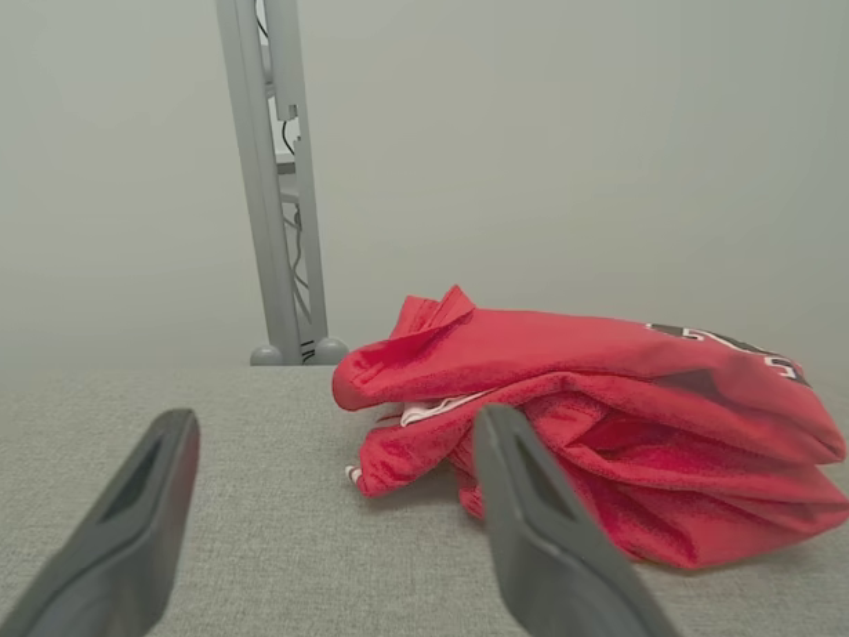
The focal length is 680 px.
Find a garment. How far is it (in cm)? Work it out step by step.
Pixel: (679, 419)
Opposite edges: (333, 377), (824, 475)
Size in pixels = √((824 - 333)² + (475 - 377)²) = 501 px
Real size ≈ 20.3 cm
Distance = focal length · real size / size in pixels = 680 · 20.3 / 501 = 27.6 cm
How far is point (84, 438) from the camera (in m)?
0.399
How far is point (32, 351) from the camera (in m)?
0.813
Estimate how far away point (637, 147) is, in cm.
66.2
